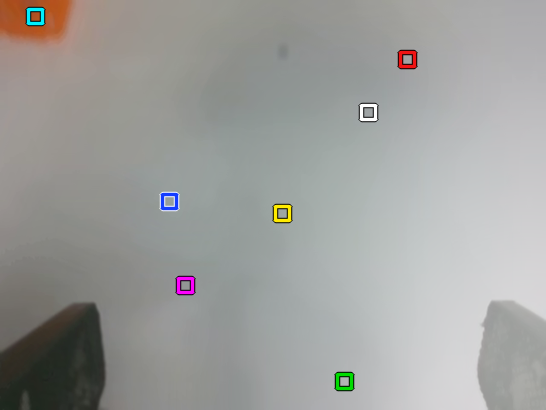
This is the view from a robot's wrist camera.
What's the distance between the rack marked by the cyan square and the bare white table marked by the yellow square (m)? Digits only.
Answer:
0.226
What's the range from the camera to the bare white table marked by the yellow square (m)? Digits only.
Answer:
0.349
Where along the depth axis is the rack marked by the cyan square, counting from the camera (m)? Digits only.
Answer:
0.373
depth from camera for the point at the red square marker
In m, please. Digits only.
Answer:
0.377
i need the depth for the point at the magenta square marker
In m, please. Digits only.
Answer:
0.337
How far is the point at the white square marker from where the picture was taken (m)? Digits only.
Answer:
0.367
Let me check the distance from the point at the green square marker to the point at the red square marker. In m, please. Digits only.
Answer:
0.226
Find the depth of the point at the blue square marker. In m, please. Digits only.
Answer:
0.353
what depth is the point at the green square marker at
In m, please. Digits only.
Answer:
0.318
